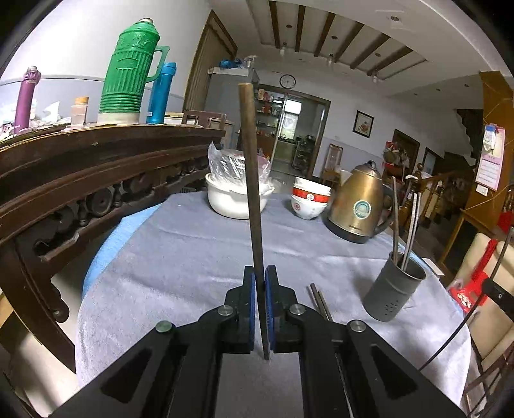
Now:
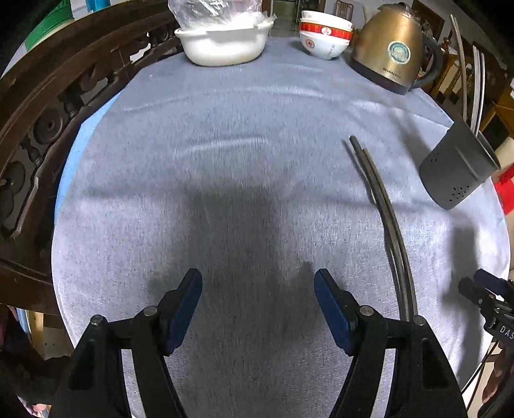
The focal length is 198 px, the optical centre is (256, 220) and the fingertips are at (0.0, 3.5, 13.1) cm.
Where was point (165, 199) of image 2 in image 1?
[195, 304]
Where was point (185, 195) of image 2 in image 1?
[206, 305]
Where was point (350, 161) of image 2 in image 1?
[309, 298]
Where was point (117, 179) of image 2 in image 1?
[155, 278]
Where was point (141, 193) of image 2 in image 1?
[177, 294]
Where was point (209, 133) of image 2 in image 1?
[222, 271]
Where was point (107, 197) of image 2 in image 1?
[148, 287]
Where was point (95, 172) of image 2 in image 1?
[135, 265]
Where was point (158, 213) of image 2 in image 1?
[189, 310]
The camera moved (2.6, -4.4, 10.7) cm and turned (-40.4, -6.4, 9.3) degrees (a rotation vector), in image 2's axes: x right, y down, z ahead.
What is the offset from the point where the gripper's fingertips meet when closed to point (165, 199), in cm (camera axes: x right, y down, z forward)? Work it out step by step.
Match in image 1: (195, 304)
Lens distortion: large, but it has little effect on this depth
Corrected for the turn = (195, 304) rotated by (40.4, 6.4, -9.3) degrees = (224, 165)
Parallax in x = 224 - 165 = 59 px
Pixels from centre = 224 - 256 = -32 px
Depth = (focal length * move right - pixels from centre * move ahead) / parallax = (198 * 2.6 - (-32) * 10.7) / 59 = (514.8 - (-342.4)) / 59 = 857.2 / 59 = 14.5 cm
Right of the camera: about -7.2 cm
Down from the camera: about -1.7 cm
From the fingertips = (right, down, depth) - fingertips = (-7.2, -1.7, 14.5) - (0.0, 3.5, 13.1) = (-7.2, -5.2, 1.4) cm
Between the fingers? no
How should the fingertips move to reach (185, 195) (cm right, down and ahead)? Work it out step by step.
Match in image 1: (206, 305)
Lens distortion: small
Corrected for the turn = (206, 305) rotated by (40.4, 6.4, -9.3) degrees = (234, 164)
Parallax in x = 234 - 185 = 49 px
Pixels from centre = 234 - 256 = -22 px
Depth = (focal length * move right - pixels from centre * move ahead) / parallax = (198 * 2.6 - (-22) * 10.7) / 49 = (514.8 - (-235.4)) / 49 = 750.2 / 49 = 15.3 cm
Right of the camera: about -5.8 cm
Down from the camera: about -2.1 cm
From the fingertips = (right, down, depth) - fingertips = (-5.8, -2.1, 15.3) - (0.0, 3.5, 13.1) = (-5.8, -5.6, 2.2) cm
Between the fingers? no
